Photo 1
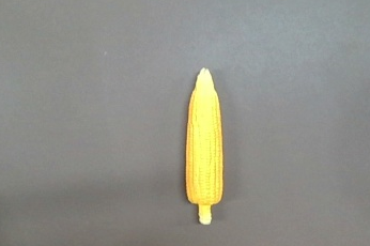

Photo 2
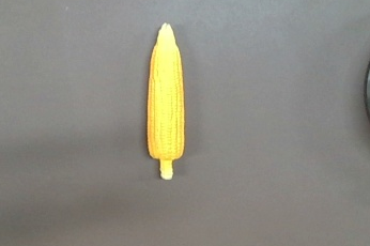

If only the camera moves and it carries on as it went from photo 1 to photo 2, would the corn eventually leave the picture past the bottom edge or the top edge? the top edge
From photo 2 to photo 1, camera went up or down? up
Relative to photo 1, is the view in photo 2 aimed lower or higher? lower
